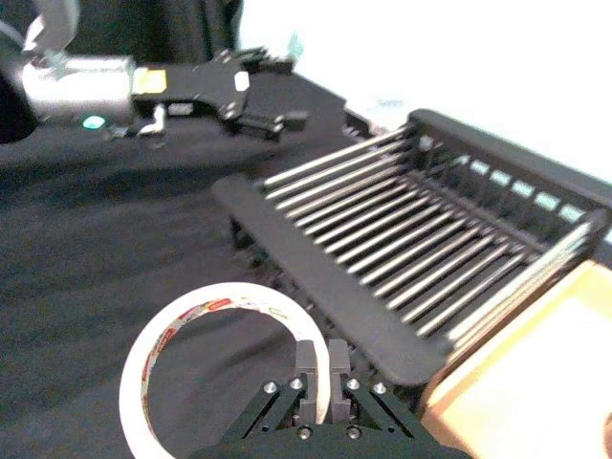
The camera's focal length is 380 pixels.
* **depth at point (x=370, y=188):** 0.43 m
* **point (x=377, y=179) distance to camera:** 0.42 m
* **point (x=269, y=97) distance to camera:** 0.69 m
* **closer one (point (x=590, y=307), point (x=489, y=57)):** Point (x=590, y=307)
